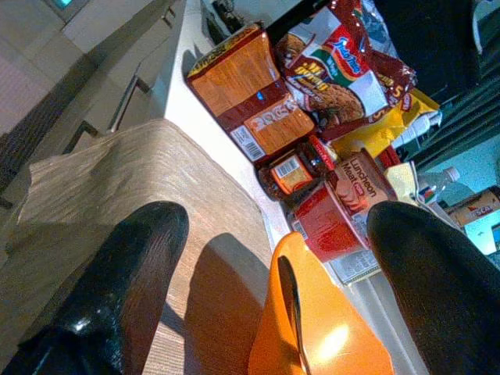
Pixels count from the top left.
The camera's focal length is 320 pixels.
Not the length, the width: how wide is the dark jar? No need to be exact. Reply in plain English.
About 6 cm.
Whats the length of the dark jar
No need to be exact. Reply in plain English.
My estimate is 11 cm.
